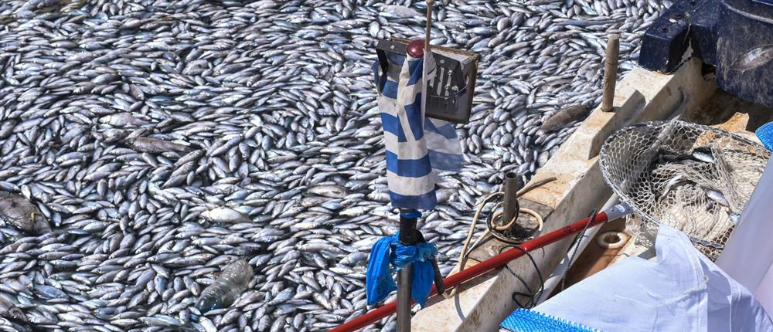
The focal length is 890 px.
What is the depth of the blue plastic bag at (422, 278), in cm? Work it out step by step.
Edges: (365, 274), (440, 274)
Physical size: about 30.5 cm
Size in pixels = 440 - 365 = 75 px
Distance = focal length * physical size / size in pixels = 890 * 30.5 / 75 = 361.9 cm
